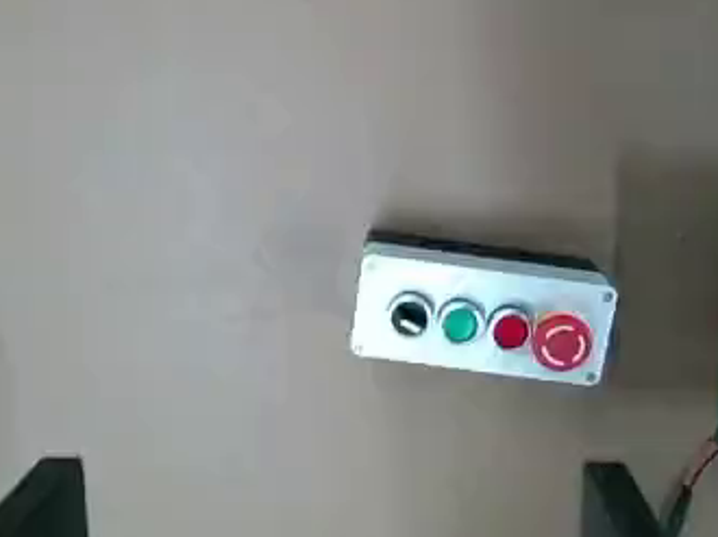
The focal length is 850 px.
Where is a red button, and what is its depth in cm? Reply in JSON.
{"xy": [562, 335], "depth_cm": 54.1}
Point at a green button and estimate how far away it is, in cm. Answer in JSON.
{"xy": [460, 320], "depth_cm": 55.1}
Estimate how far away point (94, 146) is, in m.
0.605
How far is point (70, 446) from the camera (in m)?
0.655
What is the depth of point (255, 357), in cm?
63.9
